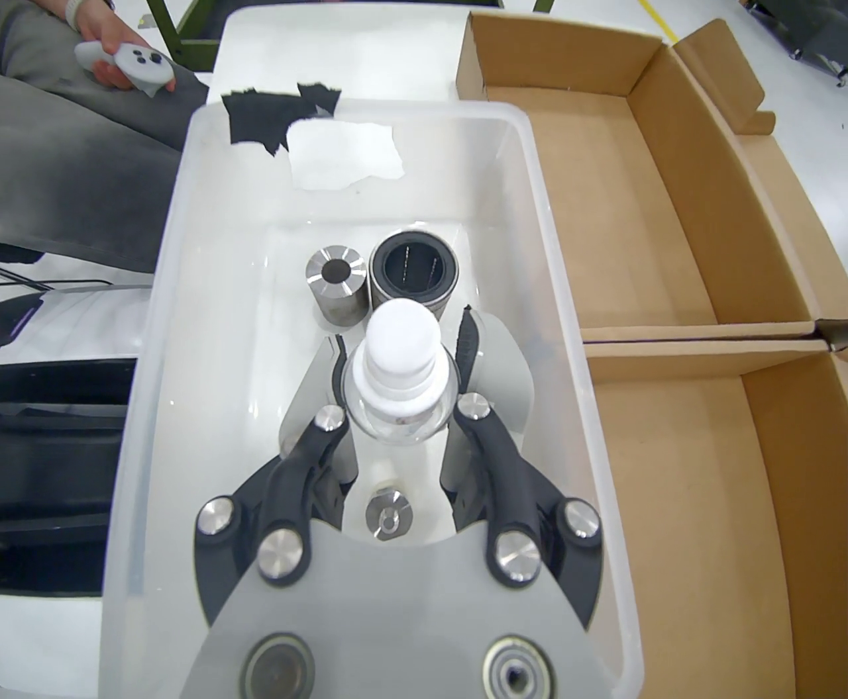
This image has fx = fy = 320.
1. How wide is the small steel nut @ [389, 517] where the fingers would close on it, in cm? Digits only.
2.4
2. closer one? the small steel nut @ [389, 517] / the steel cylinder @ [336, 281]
small steel nut
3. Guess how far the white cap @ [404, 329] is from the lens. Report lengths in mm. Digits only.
80
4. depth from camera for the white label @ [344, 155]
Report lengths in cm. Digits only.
21.1
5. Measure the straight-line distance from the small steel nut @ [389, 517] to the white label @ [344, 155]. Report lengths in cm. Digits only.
22.3
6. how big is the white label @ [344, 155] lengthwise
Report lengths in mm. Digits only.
72
